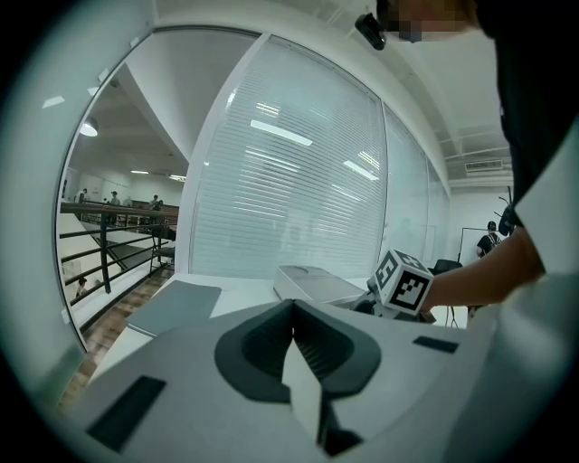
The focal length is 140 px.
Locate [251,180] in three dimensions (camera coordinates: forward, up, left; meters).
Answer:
(0.504, 0.200, 0.149)

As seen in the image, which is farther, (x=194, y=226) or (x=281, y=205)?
(x=281, y=205)

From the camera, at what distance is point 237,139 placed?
1.536 ft

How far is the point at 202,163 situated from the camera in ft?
1.389

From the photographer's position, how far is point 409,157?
1004 mm

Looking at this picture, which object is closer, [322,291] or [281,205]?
[322,291]

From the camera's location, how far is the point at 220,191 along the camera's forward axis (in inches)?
18.23

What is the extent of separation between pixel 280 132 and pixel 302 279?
0.609m

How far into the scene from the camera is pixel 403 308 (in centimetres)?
14.6

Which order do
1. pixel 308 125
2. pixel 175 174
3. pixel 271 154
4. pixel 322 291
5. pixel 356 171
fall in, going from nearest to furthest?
pixel 322 291, pixel 271 154, pixel 308 125, pixel 356 171, pixel 175 174

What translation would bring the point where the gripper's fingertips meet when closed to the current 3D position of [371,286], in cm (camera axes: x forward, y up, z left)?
(10.8, -4.7, -14.0)

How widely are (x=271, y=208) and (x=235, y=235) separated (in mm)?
178

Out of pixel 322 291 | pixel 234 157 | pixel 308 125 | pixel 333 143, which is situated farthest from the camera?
pixel 333 143

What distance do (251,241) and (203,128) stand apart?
49.9 centimetres

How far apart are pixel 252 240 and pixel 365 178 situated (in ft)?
2.435

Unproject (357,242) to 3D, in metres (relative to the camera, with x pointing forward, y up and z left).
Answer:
(0.743, -0.066, -0.394)

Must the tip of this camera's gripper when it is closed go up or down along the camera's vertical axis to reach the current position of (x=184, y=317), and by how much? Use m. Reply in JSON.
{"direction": "down", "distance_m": 0.123}

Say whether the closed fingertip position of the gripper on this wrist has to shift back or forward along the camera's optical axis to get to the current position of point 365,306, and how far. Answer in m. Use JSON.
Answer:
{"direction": "forward", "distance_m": 0.129}

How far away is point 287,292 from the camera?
14.50 inches

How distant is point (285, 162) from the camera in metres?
0.550

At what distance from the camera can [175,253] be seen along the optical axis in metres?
0.406

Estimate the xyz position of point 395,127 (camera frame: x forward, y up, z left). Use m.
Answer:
(0.909, 0.984, -1.002)

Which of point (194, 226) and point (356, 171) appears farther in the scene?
point (356, 171)

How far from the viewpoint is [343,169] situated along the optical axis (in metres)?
0.671

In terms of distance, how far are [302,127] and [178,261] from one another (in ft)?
2.600

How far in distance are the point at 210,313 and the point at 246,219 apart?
1.124 ft

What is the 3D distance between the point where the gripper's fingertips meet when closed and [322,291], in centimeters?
24.4
